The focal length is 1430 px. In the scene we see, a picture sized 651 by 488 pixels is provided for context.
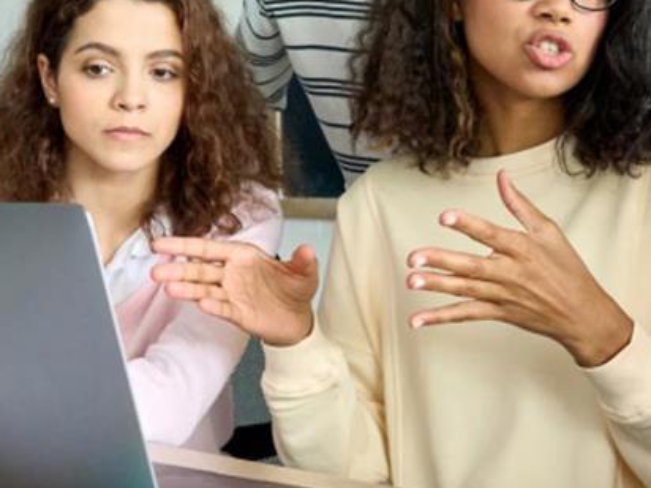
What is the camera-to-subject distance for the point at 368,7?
1784 mm

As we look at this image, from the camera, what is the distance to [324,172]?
2.95 meters

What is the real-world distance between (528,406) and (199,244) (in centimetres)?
39

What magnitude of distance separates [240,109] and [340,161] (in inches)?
12.4

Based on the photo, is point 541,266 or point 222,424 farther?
point 222,424

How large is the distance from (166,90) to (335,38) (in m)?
0.33

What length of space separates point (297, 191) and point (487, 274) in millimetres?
1855

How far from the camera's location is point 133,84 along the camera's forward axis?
1.74 meters

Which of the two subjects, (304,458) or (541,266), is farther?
(304,458)

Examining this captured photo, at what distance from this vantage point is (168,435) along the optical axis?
155 centimetres

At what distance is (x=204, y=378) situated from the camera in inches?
62.1

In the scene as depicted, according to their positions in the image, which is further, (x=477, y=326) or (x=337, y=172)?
(x=337, y=172)

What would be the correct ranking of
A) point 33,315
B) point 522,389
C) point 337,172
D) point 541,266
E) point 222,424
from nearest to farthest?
point 33,315
point 541,266
point 522,389
point 222,424
point 337,172

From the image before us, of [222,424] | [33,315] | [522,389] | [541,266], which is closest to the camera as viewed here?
[33,315]

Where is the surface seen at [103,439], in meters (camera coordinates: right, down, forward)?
(-0.13, 0.12, 0.88)

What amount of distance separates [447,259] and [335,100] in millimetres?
934

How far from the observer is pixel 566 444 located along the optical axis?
1385 mm

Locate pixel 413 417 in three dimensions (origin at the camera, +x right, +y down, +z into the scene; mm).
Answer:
(90, 177, 1482)

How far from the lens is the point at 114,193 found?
183 cm

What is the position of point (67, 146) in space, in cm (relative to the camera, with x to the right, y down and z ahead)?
(-34, -13, 191)

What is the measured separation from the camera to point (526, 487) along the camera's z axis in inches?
55.2

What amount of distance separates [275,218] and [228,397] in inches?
9.4

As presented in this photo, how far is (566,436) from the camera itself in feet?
4.54
